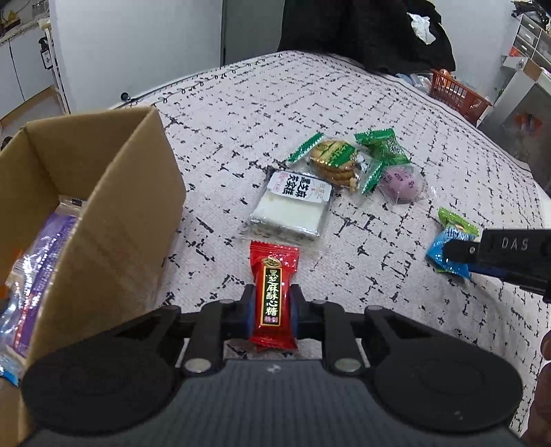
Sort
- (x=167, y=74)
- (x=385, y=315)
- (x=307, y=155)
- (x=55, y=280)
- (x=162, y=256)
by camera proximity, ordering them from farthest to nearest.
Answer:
(x=167, y=74) > (x=307, y=155) > (x=162, y=256) > (x=385, y=315) > (x=55, y=280)

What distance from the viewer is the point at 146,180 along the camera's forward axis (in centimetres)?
12.3

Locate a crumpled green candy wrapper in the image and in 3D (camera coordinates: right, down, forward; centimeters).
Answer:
(381, 144), at (11.6, -9.1, 24.6)

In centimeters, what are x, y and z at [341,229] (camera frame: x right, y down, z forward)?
(5.5, 0.0, 20.0)

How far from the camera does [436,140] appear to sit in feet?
1.024

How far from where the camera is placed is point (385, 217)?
8.31 inches

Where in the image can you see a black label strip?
(274,295)

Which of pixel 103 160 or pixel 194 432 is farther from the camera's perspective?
pixel 103 160

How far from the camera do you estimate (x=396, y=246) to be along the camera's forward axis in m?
0.191

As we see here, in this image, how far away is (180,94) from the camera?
0.314 meters

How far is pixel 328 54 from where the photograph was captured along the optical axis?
465 millimetres

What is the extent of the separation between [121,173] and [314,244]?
0.139 m

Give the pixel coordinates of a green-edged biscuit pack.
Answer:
(335, 162)

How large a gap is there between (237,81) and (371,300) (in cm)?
36.2

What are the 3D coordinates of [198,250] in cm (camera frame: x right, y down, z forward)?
(-5.5, 1.5, 18.3)

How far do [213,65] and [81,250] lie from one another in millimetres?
1610

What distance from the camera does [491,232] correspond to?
0.345ft

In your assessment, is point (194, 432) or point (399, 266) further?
point (399, 266)

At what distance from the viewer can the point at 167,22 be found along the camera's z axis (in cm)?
87.3

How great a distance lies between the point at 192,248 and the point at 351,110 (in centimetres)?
28.6
